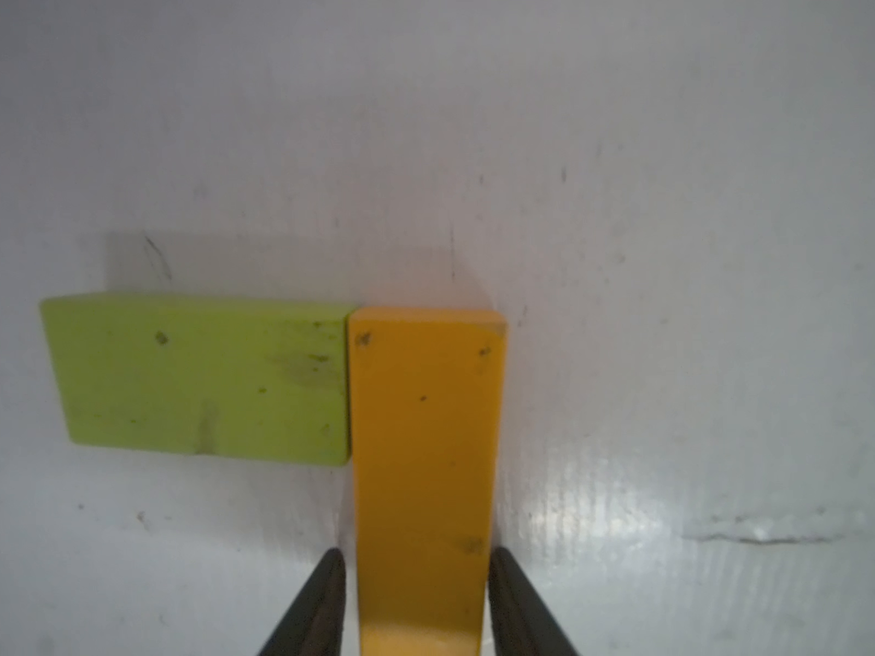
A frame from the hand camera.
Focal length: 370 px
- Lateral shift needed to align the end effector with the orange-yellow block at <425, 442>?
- right 0.2 in
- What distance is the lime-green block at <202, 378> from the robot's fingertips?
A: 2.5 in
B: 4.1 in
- A
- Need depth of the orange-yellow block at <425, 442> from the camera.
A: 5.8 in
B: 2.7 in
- B
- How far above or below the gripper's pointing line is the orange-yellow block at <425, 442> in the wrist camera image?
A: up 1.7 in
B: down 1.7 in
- A
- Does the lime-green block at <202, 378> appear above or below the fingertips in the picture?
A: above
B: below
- A
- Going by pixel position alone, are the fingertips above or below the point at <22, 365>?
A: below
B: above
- A
